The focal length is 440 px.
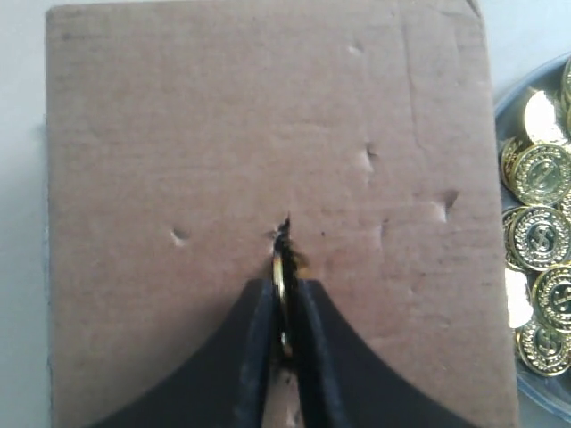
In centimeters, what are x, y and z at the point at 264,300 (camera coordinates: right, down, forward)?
(-0.4, 2.5, 10.2)

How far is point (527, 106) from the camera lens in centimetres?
23.2

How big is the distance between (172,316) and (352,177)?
0.217ft

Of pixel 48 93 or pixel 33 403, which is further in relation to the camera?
pixel 33 403

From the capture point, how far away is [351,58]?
133 millimetres

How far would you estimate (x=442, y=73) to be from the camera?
13.3 cm

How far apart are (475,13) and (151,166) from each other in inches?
4.26

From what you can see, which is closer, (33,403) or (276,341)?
(276,341)

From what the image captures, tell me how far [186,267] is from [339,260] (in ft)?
0.147

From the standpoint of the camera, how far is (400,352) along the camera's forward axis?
0.128m

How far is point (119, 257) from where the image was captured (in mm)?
128

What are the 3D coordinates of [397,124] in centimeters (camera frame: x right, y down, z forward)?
(3.4, -2.1, 13.2)

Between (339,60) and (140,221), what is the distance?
0.076 m

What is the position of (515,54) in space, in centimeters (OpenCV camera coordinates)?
(12.7, -7.7, 24.4)

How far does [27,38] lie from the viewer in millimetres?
239

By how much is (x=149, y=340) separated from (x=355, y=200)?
0.236 ft

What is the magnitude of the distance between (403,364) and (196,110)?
3.76 inches

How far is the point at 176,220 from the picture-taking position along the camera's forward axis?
12.8 centimetres

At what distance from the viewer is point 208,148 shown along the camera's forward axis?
0.426ft

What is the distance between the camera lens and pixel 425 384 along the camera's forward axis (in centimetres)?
12.7

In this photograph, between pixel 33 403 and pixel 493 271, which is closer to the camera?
pixel 493 271
